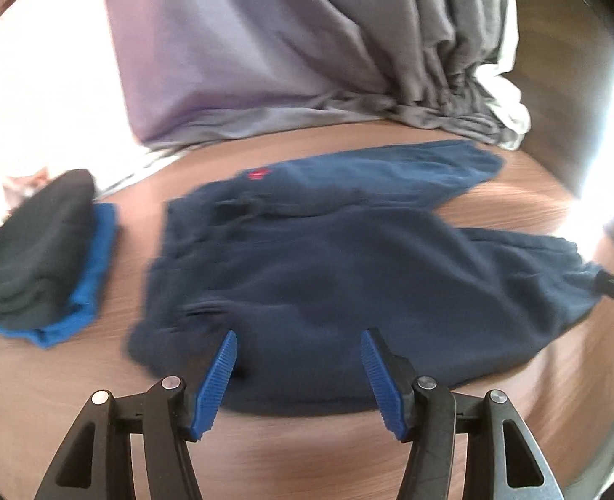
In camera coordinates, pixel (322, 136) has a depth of 0.422m.
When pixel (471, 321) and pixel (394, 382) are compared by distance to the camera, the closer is pixel (394, 382).
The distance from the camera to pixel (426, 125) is 0.437m.
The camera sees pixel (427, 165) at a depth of 0.320m.
